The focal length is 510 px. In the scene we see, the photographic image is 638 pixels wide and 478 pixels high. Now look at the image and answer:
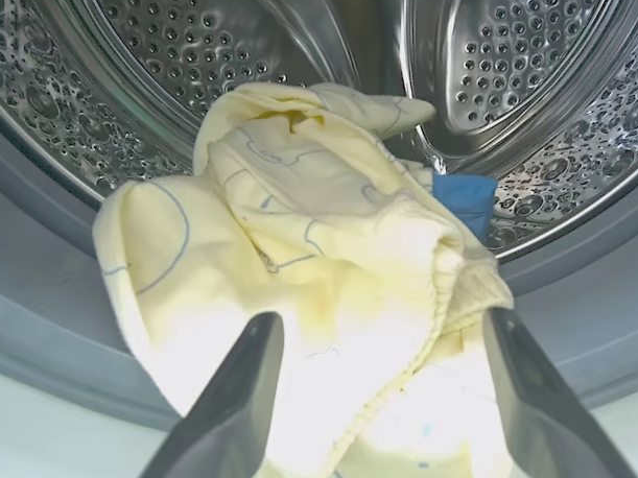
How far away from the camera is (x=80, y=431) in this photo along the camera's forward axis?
0.15 metres

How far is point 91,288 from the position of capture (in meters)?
0.15

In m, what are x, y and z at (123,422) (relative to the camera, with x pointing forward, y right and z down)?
(0.150, -0.056, 0.053)

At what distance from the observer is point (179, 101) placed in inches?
16.16

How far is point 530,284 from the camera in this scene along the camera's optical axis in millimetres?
177

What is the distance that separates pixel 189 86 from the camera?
1.333 ft

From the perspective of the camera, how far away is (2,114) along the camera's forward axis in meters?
0.18

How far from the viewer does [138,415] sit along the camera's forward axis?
0.15 metres

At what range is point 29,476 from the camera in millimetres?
165

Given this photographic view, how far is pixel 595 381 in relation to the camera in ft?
0.45

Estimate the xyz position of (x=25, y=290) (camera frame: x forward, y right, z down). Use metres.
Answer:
(0.137, -0.074, 0.013)
